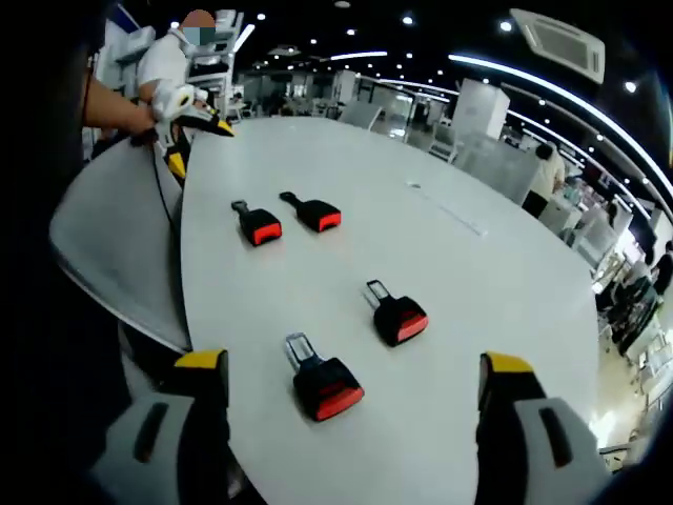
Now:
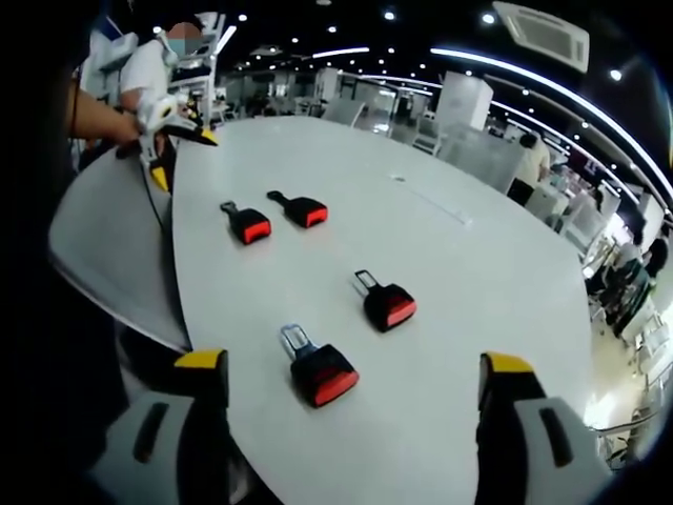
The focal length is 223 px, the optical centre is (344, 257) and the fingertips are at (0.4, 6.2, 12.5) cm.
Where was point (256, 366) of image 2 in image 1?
[258, 375]
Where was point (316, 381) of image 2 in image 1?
[319, 395]
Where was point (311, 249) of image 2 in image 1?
[323, 255]
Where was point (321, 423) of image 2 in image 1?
[322, 437]
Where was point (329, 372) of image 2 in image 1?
[334, 387]
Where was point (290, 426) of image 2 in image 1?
[291, 438]
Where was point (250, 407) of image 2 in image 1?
[252, 417]
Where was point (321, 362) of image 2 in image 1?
[326, 375]
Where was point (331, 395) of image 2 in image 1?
[334, 410]
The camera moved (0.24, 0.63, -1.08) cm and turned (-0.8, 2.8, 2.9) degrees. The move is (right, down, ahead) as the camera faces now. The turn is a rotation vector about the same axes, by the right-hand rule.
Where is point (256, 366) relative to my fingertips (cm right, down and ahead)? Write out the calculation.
Match in image 1: (258, 375)
Lens distortion: too large to triangulate
Depth by eye: about 18.5 cm
Right of the camera: about -8.5 cm
Down from the camera: about 10.6 cm
Offset = (right, down, depth) - fingertips = (-8.5, 10.6, 18.5) - (0.4, 6.2, 12.5) = (-8.9, 4.4, 6.0) cm
Between the fingers? no
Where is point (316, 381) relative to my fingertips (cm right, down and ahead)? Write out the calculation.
Match in image 1: (319, 395)
Lens distortion: too large to triangulate
Depth by eye: about 16.5 cm
Right of the camera: about -2.3 cm
Down from the camera: about 10.5 cm
Offset = (right, down, depth) - fingertips = (-2.3, 10.5, 16.5) - (0.4, 6.2, 12.5) = (-2.7, 4.3, 4.0) cm
Between the fingers? no
